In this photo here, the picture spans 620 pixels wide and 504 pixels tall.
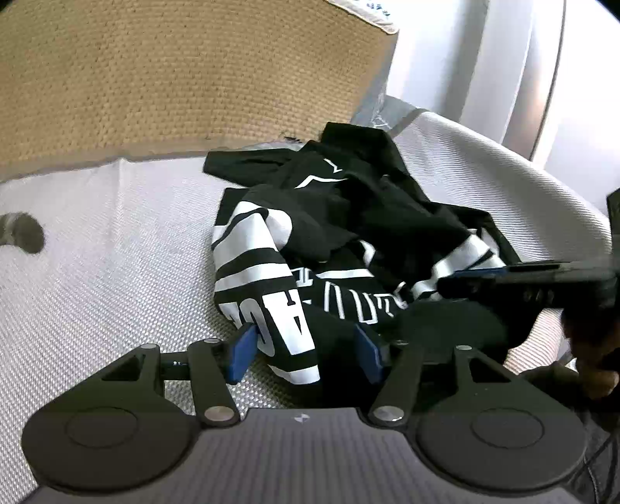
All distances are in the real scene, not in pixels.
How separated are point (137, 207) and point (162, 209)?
3.6cm

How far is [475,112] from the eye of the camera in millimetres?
766

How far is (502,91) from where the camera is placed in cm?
64.3

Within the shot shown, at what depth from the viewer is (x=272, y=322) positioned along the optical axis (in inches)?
5.85

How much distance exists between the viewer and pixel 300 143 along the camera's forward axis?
1.872ft

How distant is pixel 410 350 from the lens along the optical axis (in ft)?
0.301

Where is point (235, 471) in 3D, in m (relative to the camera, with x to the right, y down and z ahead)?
(-0.014, 0.039, 0.043)

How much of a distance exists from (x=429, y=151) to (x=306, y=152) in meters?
0.285

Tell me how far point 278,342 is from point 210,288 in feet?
0.451

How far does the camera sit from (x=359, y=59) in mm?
549

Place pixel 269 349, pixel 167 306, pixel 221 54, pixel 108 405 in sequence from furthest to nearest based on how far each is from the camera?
pixel 221 54
pixel 167 306
pixel 269 349
pixel 108 405

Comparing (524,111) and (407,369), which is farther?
(524,111)

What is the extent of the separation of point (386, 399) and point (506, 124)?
941 millimetres

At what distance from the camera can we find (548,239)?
1.229 ft

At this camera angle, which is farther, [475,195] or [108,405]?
[475,195]

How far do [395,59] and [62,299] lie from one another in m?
1.008

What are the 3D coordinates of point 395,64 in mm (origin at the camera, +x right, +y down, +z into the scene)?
(274, -635, 749)

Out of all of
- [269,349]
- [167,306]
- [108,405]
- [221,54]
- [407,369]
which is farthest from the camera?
[221,54]

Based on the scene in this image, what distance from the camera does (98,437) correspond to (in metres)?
0.043

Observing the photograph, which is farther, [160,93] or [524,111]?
[524,111]

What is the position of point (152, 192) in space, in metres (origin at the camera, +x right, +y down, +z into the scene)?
(-0.220, -0.098, 0.356)

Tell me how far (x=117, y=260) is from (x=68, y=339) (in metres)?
0.105

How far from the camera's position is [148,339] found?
20.2 cm
